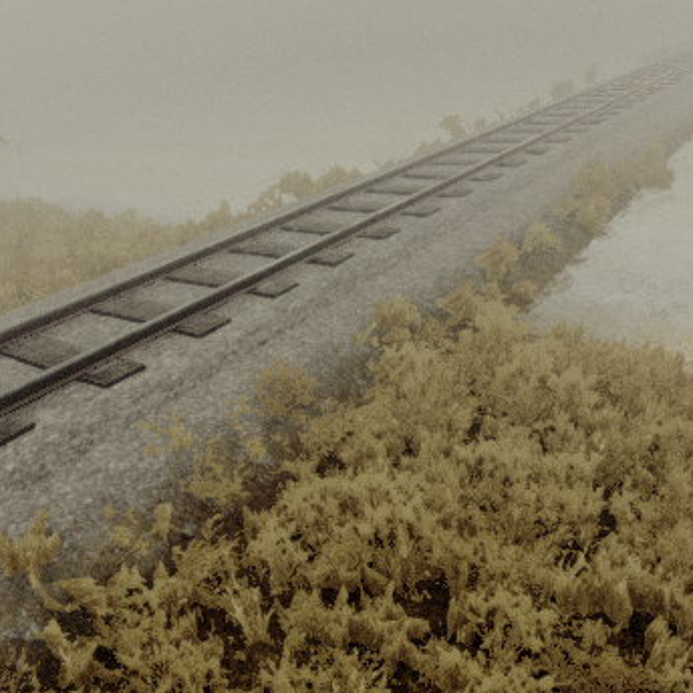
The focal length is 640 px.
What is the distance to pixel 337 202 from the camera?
12908 mm

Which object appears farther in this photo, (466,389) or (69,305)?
(69,305)

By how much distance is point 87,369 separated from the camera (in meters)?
6.65

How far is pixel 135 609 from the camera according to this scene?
4405 millimetres

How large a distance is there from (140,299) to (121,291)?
38cm

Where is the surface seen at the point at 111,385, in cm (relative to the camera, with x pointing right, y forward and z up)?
(-242, 643, -41)

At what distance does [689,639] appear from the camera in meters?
4.04

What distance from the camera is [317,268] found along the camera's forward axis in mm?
9559

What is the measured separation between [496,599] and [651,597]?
1.17 metres

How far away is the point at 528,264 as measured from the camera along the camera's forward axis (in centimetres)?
1073

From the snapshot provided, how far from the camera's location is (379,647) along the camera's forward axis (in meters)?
4.18

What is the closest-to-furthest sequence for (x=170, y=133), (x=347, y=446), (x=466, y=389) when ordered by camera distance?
(x=347, y=446) → (x=466, y=389) → (x=170, y=133)

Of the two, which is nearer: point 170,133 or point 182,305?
point 182,305

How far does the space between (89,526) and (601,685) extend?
3.67 metres

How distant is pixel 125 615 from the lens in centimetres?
414

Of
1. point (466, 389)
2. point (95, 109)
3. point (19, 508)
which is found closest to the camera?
point (19, 508)

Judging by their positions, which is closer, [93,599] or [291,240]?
[93,599]

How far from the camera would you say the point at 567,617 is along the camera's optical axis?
425cm

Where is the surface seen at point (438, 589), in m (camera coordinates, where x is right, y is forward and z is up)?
(0.68, 4.69, -1.82)

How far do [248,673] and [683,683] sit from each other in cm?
258
